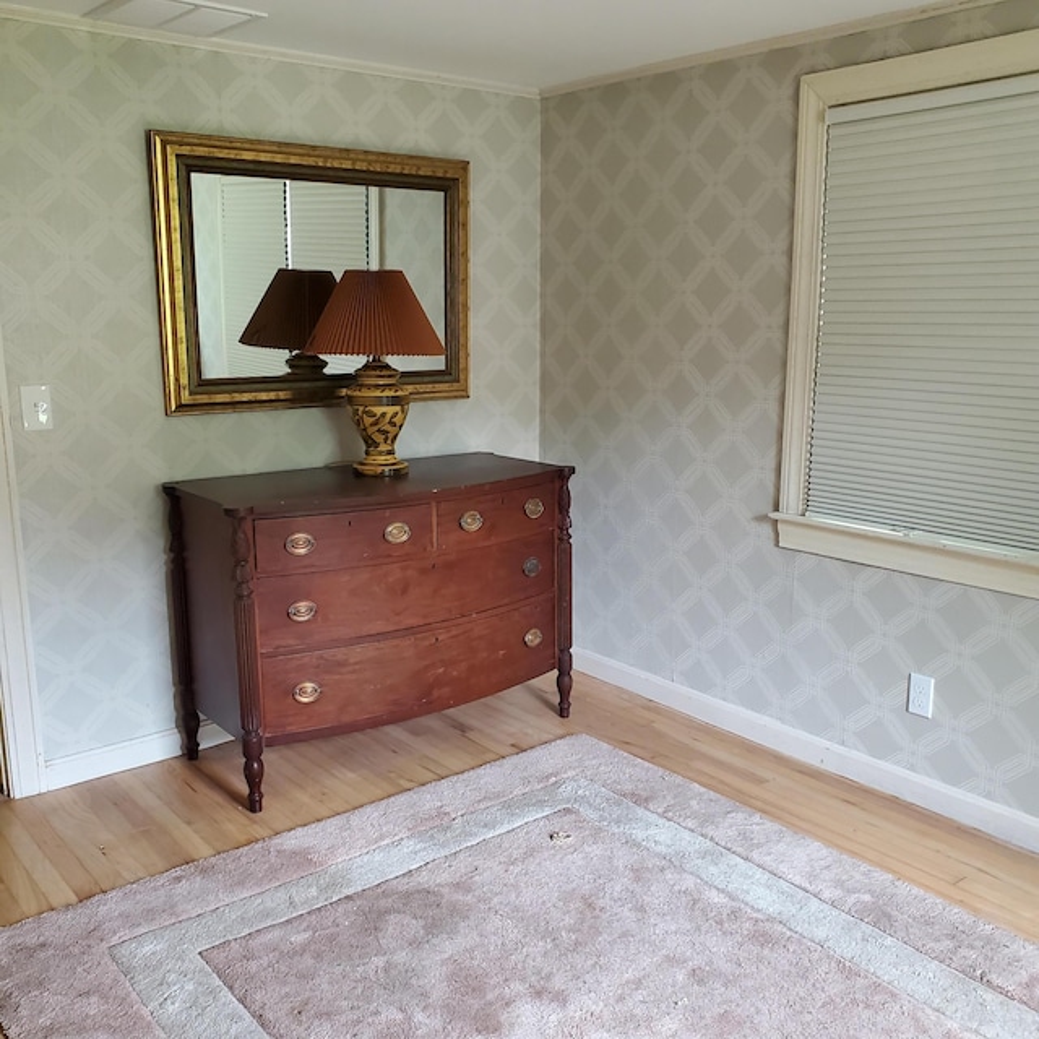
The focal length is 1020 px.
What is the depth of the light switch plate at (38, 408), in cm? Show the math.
Endpoints: (36, 385), (36, 431)
Actual size ~ 13.3 cm
Apparent size = 431 - 385 = 46 px
Distance from the camera = focal length * actual size / apparent size = 1020 * 13.3 / 46 = 294.9 cm
